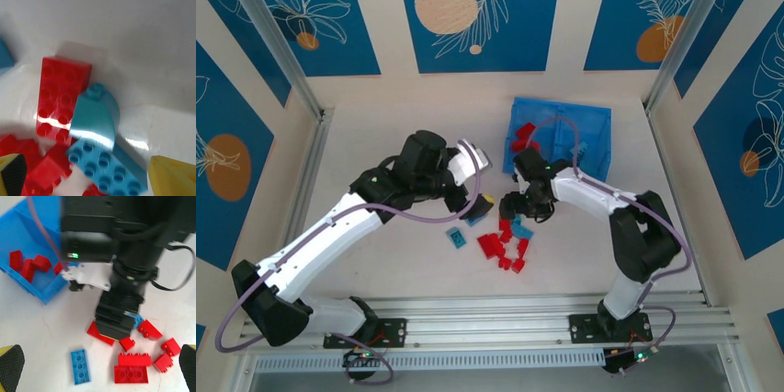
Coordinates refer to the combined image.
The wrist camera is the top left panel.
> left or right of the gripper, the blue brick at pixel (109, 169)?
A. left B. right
B
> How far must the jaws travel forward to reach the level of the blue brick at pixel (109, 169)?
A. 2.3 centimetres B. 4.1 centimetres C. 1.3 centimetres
A
